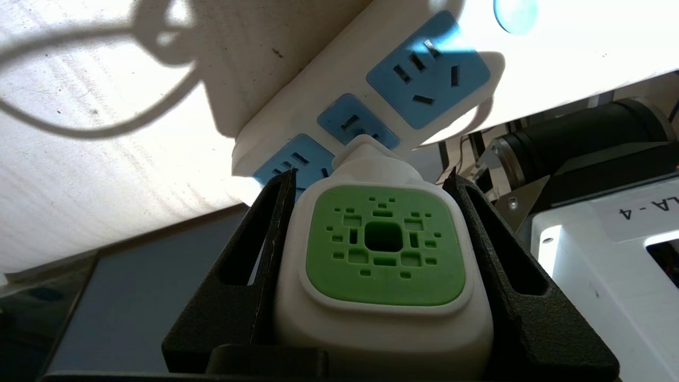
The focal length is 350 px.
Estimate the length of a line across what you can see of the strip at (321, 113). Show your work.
Actual size ≈ 10.3 cm
Opposite edges: (232, 160), (446, 48)
Apparent size = √((446 − 232)² + (160 − 48)²) = 242 px
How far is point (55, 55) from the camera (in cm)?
14.2
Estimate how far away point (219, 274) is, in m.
0.080
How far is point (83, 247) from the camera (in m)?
0.238
